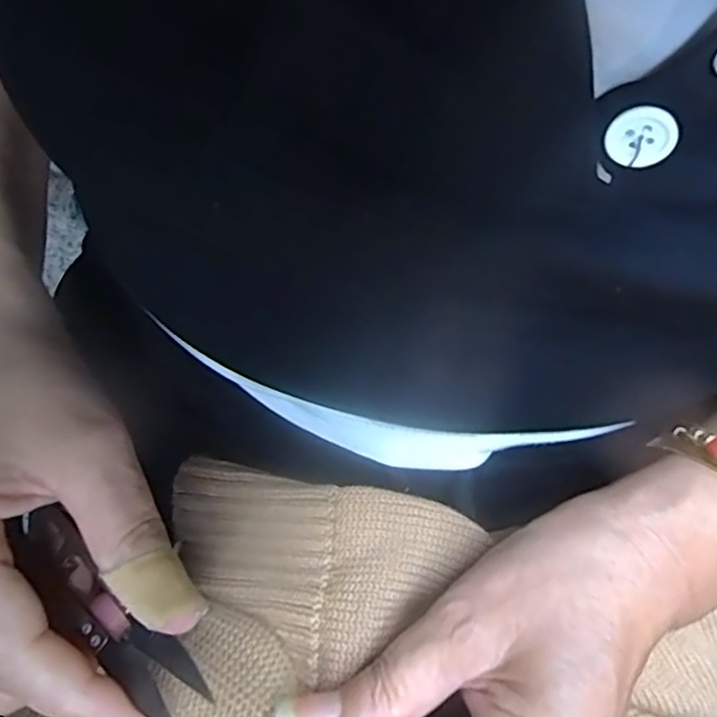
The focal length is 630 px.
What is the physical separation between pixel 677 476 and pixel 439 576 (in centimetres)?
8.6

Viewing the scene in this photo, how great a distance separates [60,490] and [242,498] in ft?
0.26

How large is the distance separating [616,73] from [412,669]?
161 mm

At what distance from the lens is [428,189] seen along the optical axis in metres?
0.15

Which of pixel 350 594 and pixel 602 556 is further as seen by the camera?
pixel 350 594

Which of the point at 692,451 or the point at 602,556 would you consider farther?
the point at 692,451

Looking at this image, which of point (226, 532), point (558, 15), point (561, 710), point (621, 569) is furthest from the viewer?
point (226, 532)

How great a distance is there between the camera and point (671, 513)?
201 mm

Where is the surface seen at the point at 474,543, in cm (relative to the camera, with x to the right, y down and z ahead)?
(4.2, 6.7, 23.4)

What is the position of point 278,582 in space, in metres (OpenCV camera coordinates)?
(-0.028, 0.079, 0.226)

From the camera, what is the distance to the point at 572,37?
111 mm

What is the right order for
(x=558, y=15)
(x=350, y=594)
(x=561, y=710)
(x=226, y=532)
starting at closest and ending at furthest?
(x=558, y=15), (x=561, y=710), (x=350, y=594), (x=226, y=532)

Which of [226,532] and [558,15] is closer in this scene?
[558,15]

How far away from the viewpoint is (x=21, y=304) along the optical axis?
0.21 meters

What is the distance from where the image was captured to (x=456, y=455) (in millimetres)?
238

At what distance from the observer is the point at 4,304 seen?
20.5 cm

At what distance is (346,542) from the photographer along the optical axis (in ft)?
0.74

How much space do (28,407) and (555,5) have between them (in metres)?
0.17

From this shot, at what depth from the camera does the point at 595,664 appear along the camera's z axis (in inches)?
6.83

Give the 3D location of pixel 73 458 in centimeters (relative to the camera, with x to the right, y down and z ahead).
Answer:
(-8.1, 2.8, 18.0)

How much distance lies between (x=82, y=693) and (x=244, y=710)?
5.2 centimetres

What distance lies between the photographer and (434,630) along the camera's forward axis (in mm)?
188

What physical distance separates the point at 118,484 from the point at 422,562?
0.11m
